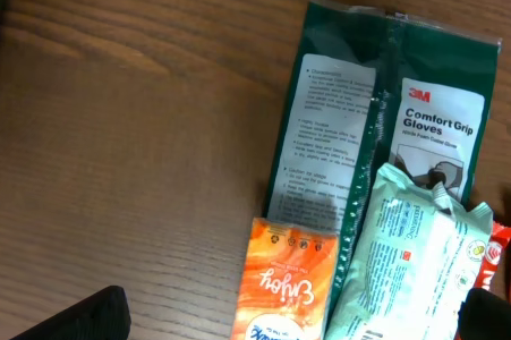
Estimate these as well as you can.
- Report the depth value at the orange tissue packet near (282, 304).
- Around 20.3 cm
- distance left right from fingers to the pale green wipes packet near (423, 239)?
- 7.7 cm right
- Looking at this photo, what's the depth of the pale green wipes packet near (423, 239)?
- Around 21.5 cm
- Exercise: find the lateral displacement from the fingertips to the orange tissue packet near (282, 304).
- 0.5 cm left
